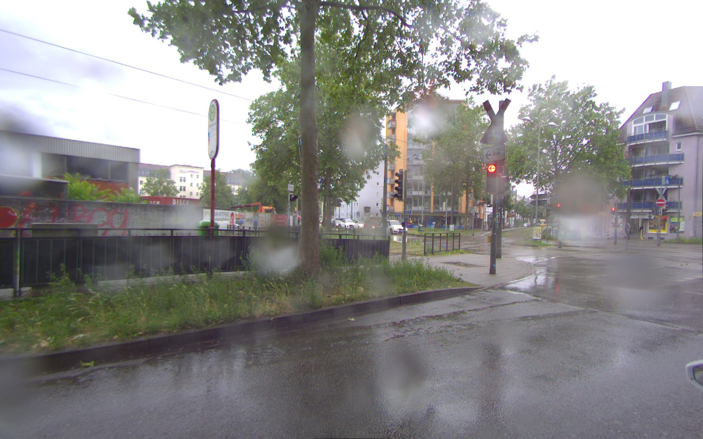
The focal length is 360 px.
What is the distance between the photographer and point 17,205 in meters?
12.8

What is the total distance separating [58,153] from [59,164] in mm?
1895

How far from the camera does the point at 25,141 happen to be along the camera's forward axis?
57.0 ft

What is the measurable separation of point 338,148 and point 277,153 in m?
5.89

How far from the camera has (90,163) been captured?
22.6m

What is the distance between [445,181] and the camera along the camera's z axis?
53861 mm

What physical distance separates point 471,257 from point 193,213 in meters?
14.1

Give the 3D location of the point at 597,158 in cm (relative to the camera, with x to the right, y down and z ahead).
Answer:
(2508, -628, 3723)

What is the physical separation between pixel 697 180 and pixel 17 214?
59297 mm

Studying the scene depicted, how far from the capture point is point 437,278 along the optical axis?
8.28 meters

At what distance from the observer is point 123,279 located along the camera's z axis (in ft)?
18.0

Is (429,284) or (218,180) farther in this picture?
(218,180)

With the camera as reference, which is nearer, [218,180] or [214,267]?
[214,267]

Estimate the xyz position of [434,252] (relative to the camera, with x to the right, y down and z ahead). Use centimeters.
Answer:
(374, 135, 1676)

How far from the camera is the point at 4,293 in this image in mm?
5246

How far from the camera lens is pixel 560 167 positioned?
3854 cm

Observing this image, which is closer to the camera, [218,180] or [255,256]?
[255,256]

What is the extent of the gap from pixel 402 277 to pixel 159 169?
57027 millimetres

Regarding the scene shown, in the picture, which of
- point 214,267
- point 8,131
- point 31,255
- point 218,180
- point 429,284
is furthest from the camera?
point 218,180

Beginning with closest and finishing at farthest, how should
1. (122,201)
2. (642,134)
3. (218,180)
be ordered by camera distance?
1. (122,201)
2. (642,134)
3. (218,180)

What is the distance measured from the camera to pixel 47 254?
18.4 feet

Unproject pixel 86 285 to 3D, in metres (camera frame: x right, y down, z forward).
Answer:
(-4.37, 1.00, 5.90)

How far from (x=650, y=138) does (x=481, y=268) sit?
156ft
